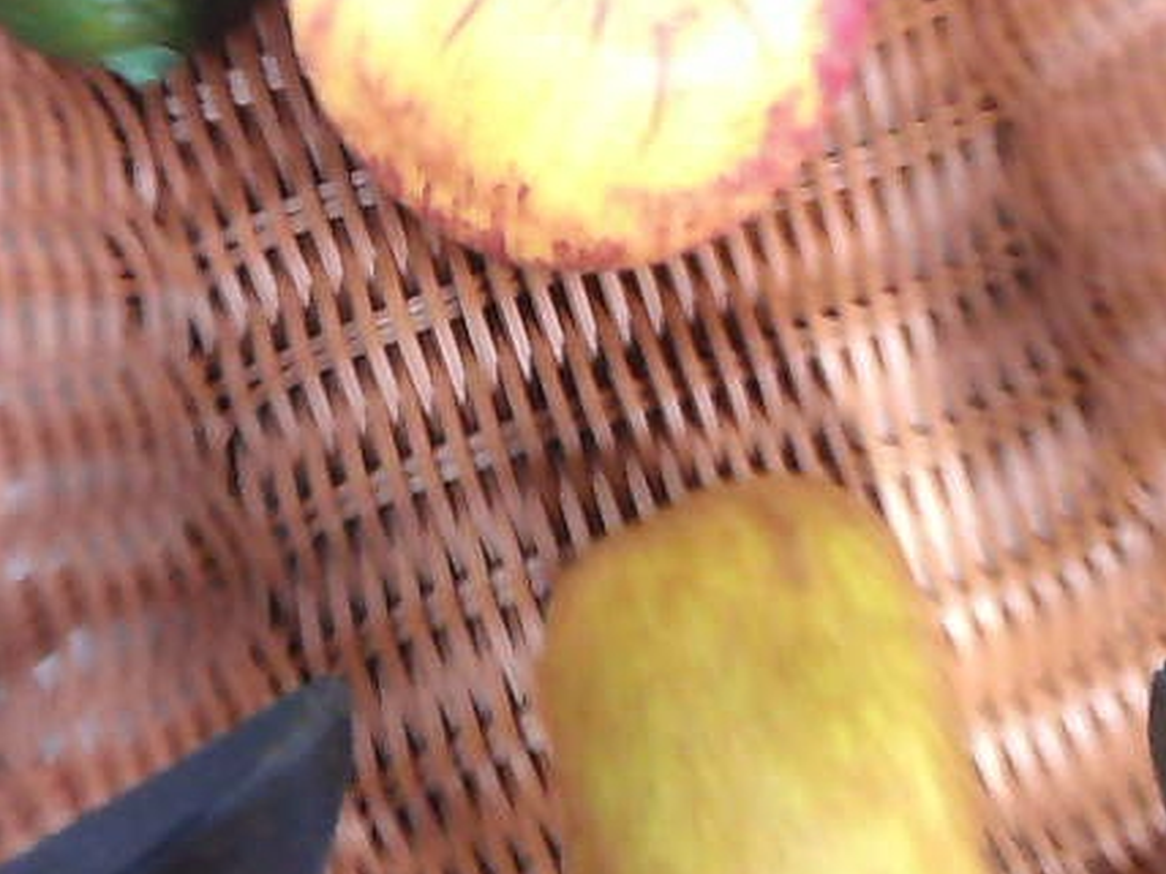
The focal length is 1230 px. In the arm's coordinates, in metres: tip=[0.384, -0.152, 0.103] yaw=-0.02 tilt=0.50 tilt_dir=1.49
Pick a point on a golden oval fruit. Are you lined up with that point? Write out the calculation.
Golden oval fruit: pixel (761, 763)
Spot straight below the gripper: (761, 692)
Gap right in the picture ≈ 0.000 m
Gap up in the picture ≈ -0.008 m
Picture right, in the arm's axes = (cos(yaw), sin(yaw)) = (cos(-0.02), sin(-0.02)) = (1.000, -0.020)
Picture up, in the arm's axes = (-sin(yaw), cos(yaw)) = (0.020, 1.000)
Move = gap right × picture right + gap up × picture up = 0.000 × (1.000, -0.020) + (-0.008) × (0.020, 1.000) = (0.000, -0.008) m
Target = tip + move = (0.384, -0.152) + (0.000, -0.008) = (0.384, -0.160) m
Distance to move = √(0.000² + (-0.008)²) = 0.008 m
Lined up (within 0.02 m)? 0.008 < 0.02, so yes
